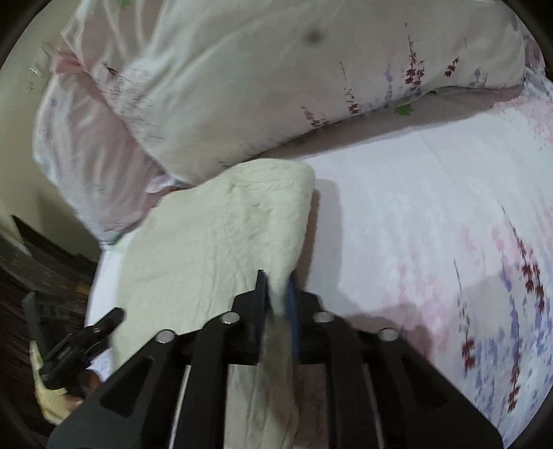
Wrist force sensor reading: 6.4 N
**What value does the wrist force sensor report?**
6.4 N

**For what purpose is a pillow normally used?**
Supporting the head during rest

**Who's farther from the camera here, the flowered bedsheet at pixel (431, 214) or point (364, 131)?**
point (364, 131)

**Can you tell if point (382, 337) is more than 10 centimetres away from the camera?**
no

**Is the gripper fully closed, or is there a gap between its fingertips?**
Slightly open, with a gap

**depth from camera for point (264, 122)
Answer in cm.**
17.3 centimetres

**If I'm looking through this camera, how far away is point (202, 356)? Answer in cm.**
5.5 centimetres

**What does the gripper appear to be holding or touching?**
Cream-coloured fabric item

